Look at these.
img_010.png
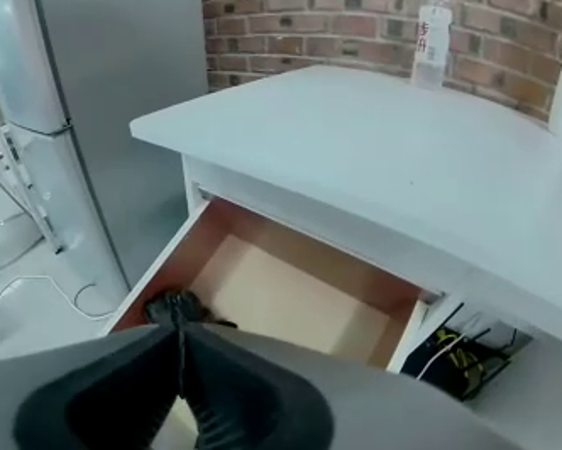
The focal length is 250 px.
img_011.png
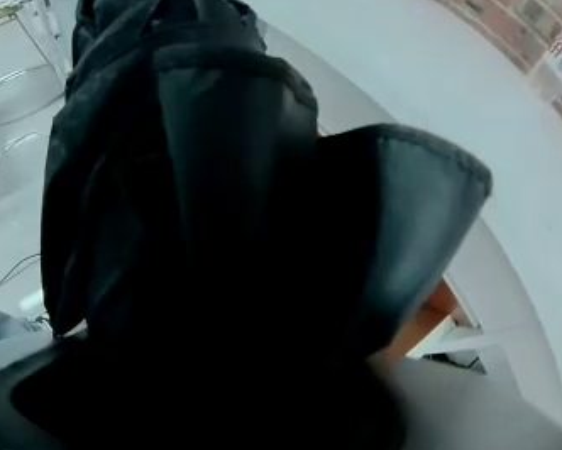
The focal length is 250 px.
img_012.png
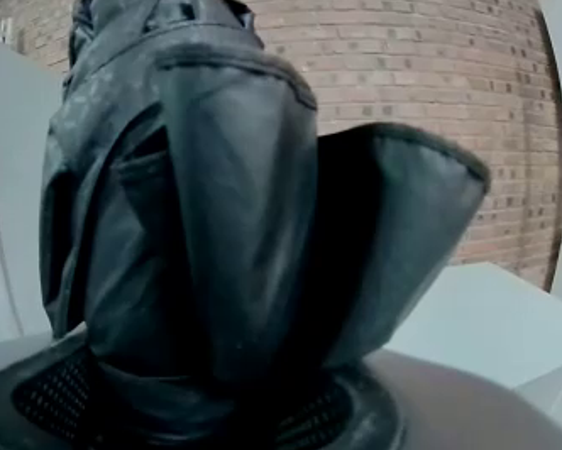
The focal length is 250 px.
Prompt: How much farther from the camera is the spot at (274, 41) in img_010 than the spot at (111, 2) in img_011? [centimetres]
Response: 56.3 cm

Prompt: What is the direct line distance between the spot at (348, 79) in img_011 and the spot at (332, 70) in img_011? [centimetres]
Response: around 1.0 cm

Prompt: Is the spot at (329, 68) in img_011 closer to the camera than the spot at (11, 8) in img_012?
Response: yes

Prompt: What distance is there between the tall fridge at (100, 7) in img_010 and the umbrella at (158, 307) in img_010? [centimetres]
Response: around 57.6 cm

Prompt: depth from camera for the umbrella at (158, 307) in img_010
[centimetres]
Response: around 30.0 cm

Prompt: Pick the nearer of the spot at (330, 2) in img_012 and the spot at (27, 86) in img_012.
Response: the spot at (27, 86) in img_012

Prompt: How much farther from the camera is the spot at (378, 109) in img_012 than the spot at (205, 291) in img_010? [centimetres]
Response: 50.5 cm

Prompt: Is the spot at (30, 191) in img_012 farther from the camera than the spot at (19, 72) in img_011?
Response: no

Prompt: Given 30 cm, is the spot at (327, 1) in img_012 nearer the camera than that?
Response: no

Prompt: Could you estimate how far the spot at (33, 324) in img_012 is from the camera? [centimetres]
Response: around 41.4 cm

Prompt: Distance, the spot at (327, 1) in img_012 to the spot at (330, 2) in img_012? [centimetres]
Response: around 1.4 cm

